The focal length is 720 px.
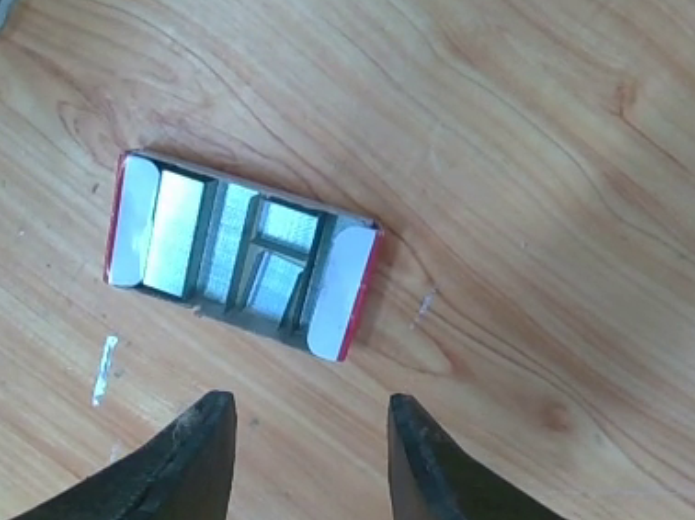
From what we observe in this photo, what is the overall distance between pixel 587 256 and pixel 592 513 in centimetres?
7.4

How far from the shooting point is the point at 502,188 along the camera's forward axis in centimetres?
17.9

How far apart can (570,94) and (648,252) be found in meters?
0.043

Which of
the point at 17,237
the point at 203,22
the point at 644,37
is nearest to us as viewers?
the point at 644,37

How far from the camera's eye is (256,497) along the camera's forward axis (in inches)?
8.68

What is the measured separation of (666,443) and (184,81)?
6.25 inches

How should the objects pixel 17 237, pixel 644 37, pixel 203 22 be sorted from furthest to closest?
pixel 17 237
pixel 203 22
pixel 644 37

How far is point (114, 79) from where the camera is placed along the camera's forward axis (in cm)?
19.6

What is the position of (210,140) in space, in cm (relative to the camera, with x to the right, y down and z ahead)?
(-3.7, -3.2, 19.4)

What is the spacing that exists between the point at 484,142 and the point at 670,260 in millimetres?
53

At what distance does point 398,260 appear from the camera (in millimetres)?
190

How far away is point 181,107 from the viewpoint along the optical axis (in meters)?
0.193

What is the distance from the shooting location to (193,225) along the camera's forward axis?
7.54 inches

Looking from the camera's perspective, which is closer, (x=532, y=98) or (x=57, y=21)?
(x=532, y=98)

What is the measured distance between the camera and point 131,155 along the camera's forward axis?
0.189m

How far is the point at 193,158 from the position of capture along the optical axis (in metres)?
0.196

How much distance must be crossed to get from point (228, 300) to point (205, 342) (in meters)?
0.020

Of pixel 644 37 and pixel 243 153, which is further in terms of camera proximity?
pixel 243 153

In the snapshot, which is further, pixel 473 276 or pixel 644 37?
pixel 473 276

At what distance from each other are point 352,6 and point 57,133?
0.091 metres

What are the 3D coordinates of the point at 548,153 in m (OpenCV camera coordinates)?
(0.048, -0.025, 0.175)

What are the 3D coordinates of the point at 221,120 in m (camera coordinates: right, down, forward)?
(-0.033, -0.037, 0.192)

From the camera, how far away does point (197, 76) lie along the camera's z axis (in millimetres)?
190
